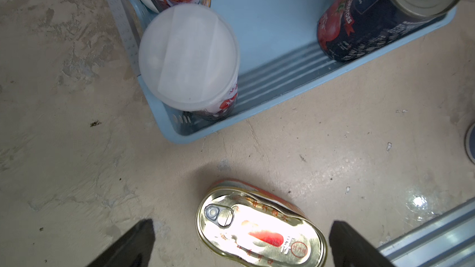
(1) Estimate the distance between the fingertips and the steel pull-tab can at (253, 228).
A. 12 centimetres B. 8 centimetres
Solution: A. 12 centimetres
